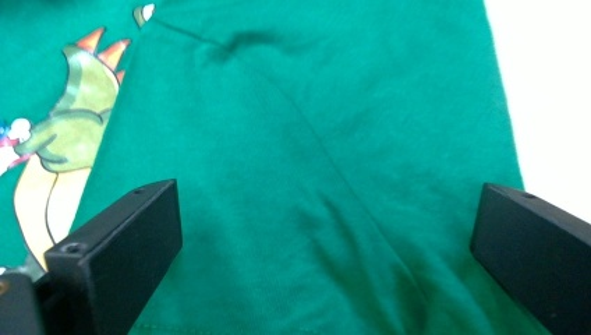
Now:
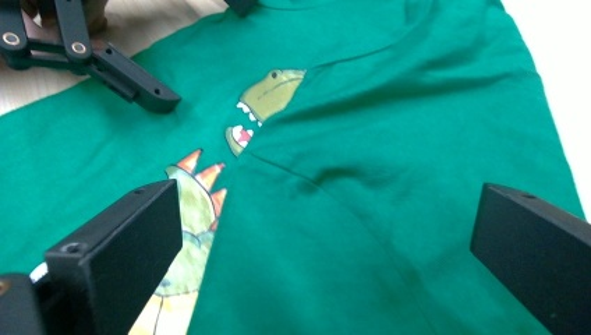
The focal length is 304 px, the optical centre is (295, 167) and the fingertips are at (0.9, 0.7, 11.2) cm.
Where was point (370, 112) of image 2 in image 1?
out of view
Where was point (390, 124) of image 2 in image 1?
out of view
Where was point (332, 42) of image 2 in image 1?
out of view
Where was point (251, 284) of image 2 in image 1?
[153, 149]
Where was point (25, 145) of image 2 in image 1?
out of view
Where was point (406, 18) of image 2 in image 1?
out of view
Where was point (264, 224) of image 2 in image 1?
[171, 93]
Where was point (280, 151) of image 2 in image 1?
[188, 16]
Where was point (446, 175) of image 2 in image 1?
[370, 41]
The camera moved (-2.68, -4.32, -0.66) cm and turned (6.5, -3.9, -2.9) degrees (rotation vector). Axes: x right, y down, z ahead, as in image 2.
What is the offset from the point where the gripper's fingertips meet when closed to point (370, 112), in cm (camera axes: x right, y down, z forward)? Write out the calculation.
Match in image 1: out of view, so can't triangulate
Depth: about 16.1 cm
Right of the camera = (x - centre x) * depth / focal length = (370 - 295) * 16.1 / 304 = 4.0 cm
Down from the camera = (y - centre y) * depth / focal length = (112 - 167) * 16.1 / 304 = -2.9 cm
From the fingertips = (right, down, depth) - fingertips = (4.0, -2.9, 16.1) - (0.9, 0.7, 11.2) = (3.1, -3.6, 4.9) cm
Between the fingers? no
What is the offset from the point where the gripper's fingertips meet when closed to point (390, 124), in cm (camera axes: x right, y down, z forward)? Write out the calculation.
Match in image 1: out of view, so can't triangulate
Depth: about 15.6 cm
Right of the camera = (x - centre x) * depth / focal length = (390 - 295) * 15.6 / 304 = 4.9 cm
Down from the camera = (y - centre y) * depth / focal length = (124 - 167) * 15.6 / 304 = -2.2 cm
From the fingertips = (right, down, depth) - fingertips = (4.9, -2.2, 15.6) - (0.9, 0.7, 11.2) = (4.0, -2.9, 4.4) cm
Between the fingers? no
